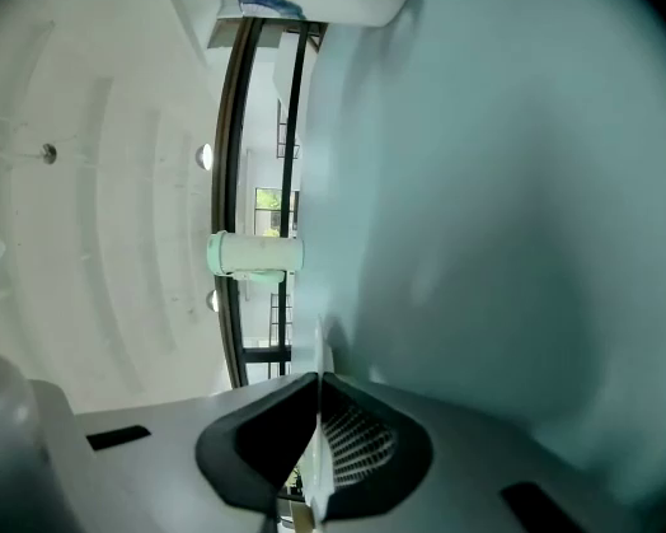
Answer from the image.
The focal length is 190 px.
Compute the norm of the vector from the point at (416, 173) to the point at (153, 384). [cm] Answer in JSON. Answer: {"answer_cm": 499.5}
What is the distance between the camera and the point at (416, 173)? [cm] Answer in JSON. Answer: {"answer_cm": 7.4}
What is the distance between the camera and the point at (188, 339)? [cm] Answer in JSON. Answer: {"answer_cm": 399.8}
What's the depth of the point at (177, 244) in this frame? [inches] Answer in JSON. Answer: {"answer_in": 146.9}
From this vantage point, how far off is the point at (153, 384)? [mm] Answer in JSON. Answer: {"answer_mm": 2517}
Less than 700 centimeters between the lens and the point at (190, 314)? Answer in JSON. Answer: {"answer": true}
